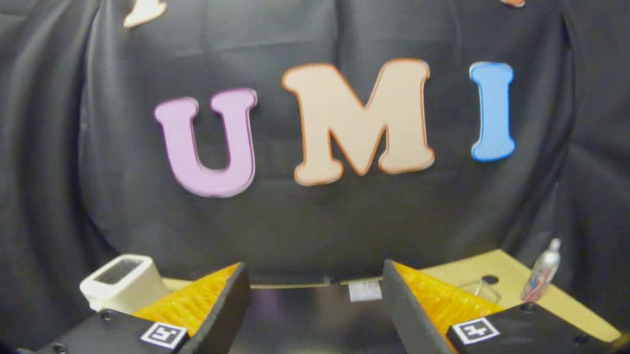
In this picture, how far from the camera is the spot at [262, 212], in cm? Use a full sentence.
The camera sees the spot at [262, 212] at a depth of 66.8 cm.
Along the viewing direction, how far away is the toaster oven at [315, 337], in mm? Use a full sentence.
Along the camera's viewing axis, the toaster oven at [315, 337] is 426 mm out.
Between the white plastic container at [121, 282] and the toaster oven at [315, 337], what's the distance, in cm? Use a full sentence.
The Euclidean distance from the white plastic container at [121, 282] to the toaster oven at [315, 337] measures 40.8 cm.
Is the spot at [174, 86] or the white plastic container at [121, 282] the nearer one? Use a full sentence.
Of the spot at [174, 86] and the white plastic container at [121, 282], the lower depth value goes to the white plastic container at [121, 282].
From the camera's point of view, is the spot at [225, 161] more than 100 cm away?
No.
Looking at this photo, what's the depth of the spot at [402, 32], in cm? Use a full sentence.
The camera is separated from the spot at [402, 32] by 55.2 cm.
